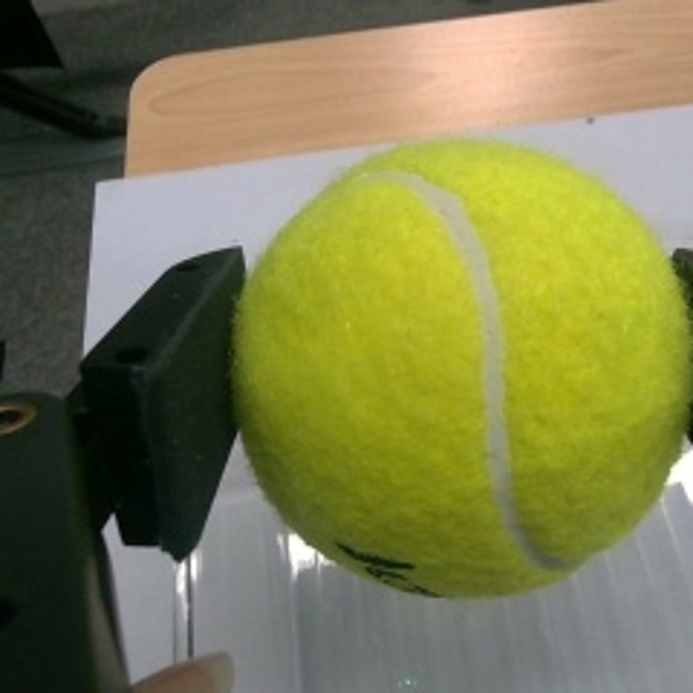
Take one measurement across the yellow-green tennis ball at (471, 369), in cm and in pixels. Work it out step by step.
Actual span ≈ 6.6 cm
Endpoints: (235, 369), (691, 369)
Span in pixels = 691 - 235 = 456 px
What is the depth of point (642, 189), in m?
0.24
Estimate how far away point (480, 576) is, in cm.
8.7
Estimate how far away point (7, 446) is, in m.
0.07
